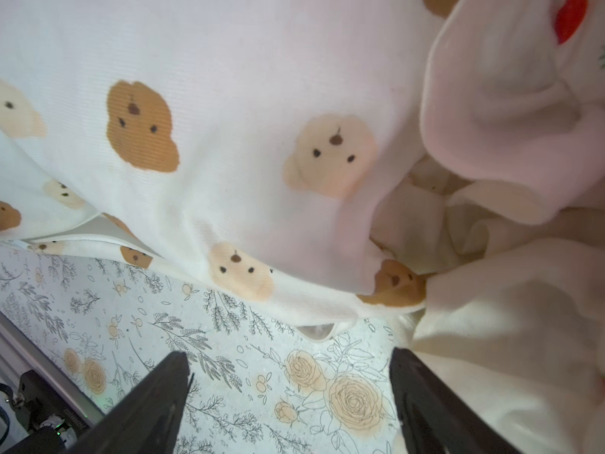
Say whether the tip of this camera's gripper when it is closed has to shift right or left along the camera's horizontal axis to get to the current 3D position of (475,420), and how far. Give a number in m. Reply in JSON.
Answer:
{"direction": "right", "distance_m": 0.047}

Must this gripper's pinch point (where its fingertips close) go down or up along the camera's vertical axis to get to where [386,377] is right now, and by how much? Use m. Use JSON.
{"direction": "down", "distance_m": 0.047}

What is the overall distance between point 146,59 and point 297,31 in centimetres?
5.6

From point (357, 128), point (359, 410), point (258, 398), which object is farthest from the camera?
point (258, 398)

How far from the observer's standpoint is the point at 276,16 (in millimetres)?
75

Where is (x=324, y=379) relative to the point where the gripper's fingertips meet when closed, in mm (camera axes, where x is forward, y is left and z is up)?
(99, -21, -58)

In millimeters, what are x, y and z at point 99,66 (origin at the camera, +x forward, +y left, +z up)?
(92, 77, 57)

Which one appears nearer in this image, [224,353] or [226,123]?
[226,123]

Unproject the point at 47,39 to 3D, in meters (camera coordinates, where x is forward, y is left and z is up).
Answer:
(0.092, 0.099, 0.068)

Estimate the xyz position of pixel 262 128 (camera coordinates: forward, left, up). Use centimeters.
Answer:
(8.9, 1.4, 3.3)

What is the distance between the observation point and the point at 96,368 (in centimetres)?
27.5

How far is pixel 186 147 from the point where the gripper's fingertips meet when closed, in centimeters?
8.9

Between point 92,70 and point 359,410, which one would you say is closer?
point 92,70

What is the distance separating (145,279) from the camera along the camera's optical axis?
0.244 meters

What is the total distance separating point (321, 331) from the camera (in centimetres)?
18.2

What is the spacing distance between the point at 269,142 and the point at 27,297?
1.407 ft

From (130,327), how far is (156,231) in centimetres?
19.5

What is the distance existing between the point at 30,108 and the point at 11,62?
0.017 m

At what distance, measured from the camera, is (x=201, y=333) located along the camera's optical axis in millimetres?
226

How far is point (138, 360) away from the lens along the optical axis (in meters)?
0.253

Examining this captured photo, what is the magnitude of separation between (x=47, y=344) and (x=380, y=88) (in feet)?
1.473

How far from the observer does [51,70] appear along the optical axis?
0.097m

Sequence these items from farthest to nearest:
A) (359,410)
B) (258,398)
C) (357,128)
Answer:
(258,398) > (359,410) > (357,128)

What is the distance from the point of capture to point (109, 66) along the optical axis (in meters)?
0.091

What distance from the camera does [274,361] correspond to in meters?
0.207

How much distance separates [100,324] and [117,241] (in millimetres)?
150

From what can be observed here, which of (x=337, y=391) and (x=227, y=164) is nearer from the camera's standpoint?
(x=227, y=164)
